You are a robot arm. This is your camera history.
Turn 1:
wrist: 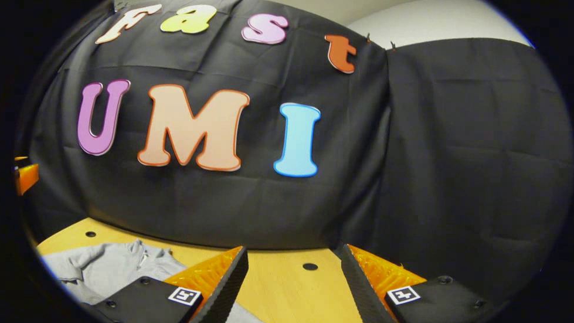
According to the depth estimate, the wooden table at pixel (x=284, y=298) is 15.2 in from the camera.
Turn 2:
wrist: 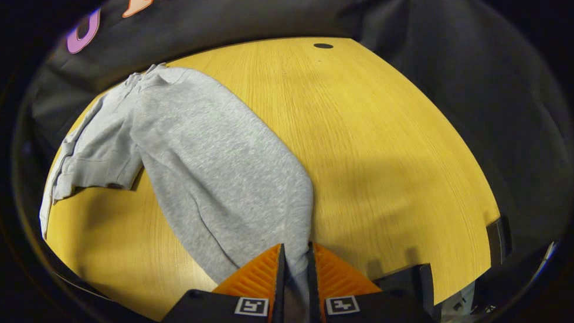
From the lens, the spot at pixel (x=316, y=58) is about 15.6 in away.
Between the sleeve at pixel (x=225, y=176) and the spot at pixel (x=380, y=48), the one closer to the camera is the sleeve at pixel (x=225, y=176).
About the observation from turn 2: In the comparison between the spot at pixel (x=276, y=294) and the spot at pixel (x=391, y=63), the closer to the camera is the spot at pixel (x=276, y=294).
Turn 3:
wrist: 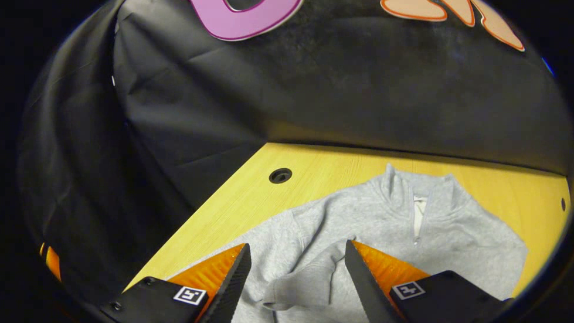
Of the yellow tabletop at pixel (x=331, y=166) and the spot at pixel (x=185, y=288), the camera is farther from the yellow tabletop at pixel (x=331, y=166).
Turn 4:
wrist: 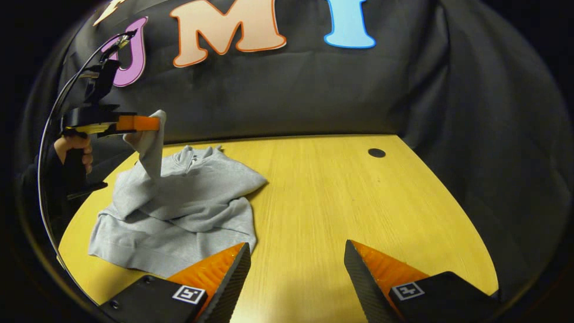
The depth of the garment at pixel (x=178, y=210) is 13.0 in.
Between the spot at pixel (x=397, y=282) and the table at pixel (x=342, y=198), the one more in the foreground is the spot at pixel (x=397, y=282).
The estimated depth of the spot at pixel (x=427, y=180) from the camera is 15.6 in.
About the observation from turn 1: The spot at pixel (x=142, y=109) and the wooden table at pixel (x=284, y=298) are 32.9 in apart.
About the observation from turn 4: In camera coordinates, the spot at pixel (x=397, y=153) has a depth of 20.8 in.
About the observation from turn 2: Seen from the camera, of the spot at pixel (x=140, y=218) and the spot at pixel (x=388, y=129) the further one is the spot at pixel (x=388, y=129).
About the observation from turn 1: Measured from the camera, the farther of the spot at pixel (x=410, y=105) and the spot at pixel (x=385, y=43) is the spot at pixel (x=385, y=43).
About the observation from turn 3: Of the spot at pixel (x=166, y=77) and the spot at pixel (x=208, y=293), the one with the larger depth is the spot at pixel (x=166, y=77).
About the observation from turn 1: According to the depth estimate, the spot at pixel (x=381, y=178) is 35.4 in from the camera.
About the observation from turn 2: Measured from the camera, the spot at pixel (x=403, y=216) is 6.1 in away.
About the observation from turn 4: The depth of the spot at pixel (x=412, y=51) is 18.6 in.
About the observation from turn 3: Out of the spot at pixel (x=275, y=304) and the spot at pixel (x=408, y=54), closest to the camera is the spot at pixel (x=275, y=304).
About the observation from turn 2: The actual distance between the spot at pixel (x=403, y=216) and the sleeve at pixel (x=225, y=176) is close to 7.4 in.
